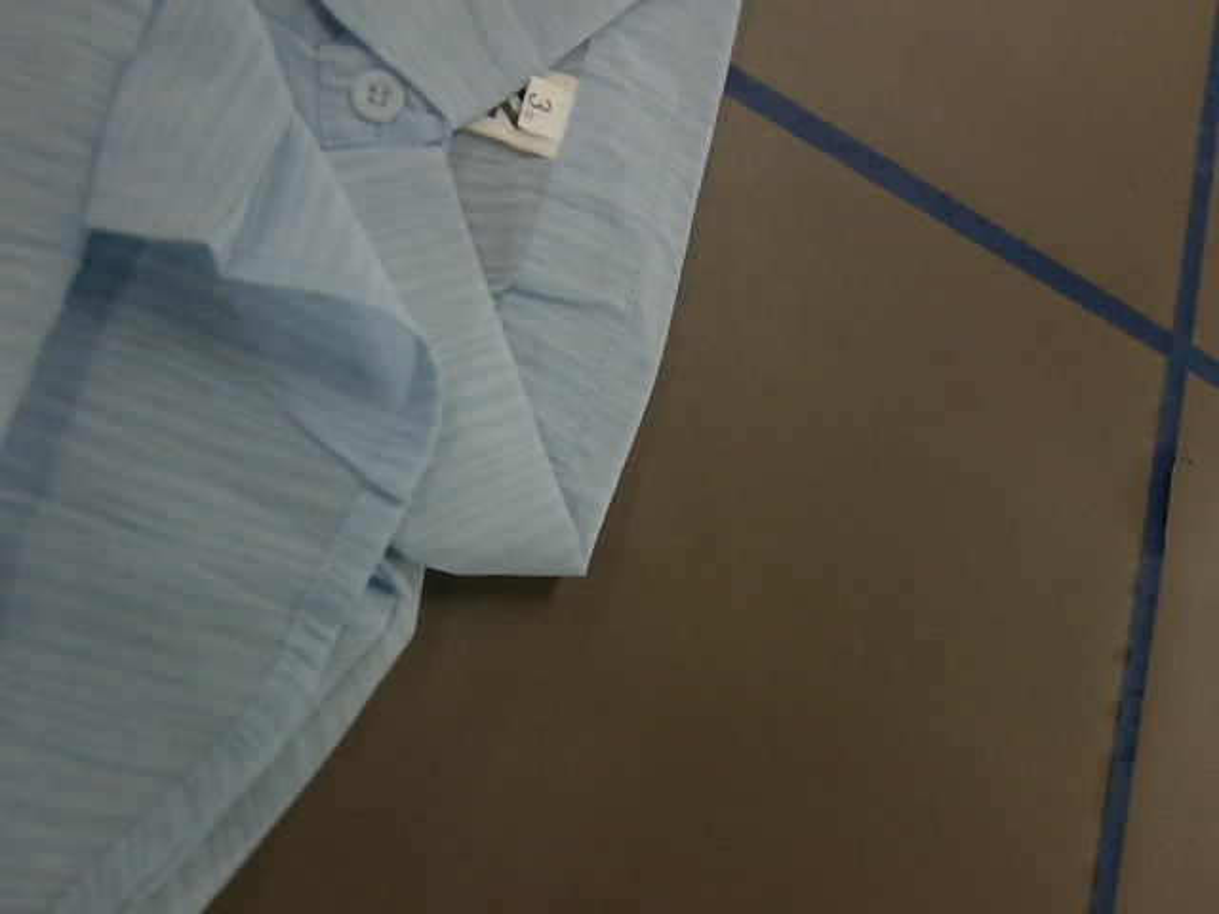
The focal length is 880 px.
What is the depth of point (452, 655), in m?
0.197
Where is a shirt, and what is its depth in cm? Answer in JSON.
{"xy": [332, 341], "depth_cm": 18.9}
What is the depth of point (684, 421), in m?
0.230
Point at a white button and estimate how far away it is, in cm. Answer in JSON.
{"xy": [378, 96], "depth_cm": 20.8}
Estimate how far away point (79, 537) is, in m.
0.167
